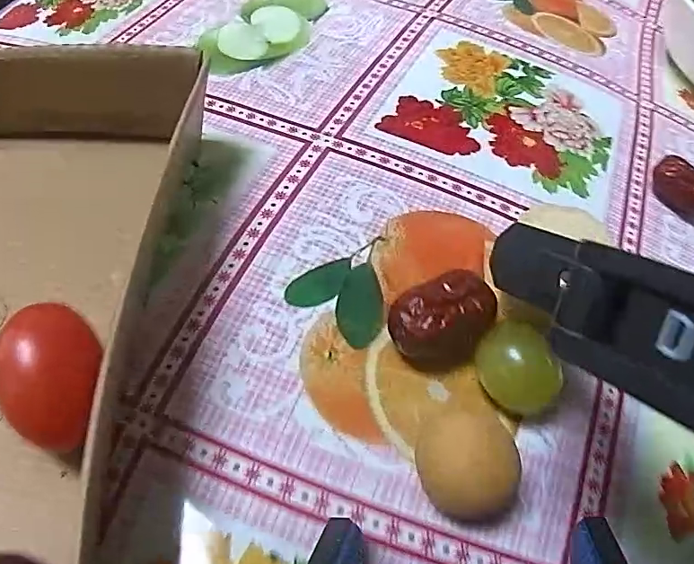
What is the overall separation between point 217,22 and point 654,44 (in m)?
0.269

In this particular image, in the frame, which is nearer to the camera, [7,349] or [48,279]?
[7,349]

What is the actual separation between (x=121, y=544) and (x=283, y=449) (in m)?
0.049

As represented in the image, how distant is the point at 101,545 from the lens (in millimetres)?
117

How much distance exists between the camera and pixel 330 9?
263 mm

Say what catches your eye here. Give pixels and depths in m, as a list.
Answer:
- tomato [44,375]: 0.109 m
- yellow fruit [468,462]: 0.120 m
- box [74,225]: 0.166 m
- grape [517,367]: 0.140 m
- date [439,318]: 0.144 m

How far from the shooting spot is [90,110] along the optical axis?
18.3 cm

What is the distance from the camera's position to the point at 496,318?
0.501 ft

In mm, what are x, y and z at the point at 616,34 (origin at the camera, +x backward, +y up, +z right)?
(-302, 168, 160)

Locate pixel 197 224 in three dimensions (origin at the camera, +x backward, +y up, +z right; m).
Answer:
(-0.177, 0.020, -0.049)

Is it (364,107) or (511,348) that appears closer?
(511,348)

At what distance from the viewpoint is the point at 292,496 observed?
13.0cm

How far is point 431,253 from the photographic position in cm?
18.0

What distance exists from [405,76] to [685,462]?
19.3 centimetres

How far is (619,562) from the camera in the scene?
8.5 centimetres

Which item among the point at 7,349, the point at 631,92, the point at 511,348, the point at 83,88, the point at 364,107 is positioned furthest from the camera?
the point at 631,92

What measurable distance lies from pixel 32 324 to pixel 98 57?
0.103m

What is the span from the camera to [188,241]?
173mm
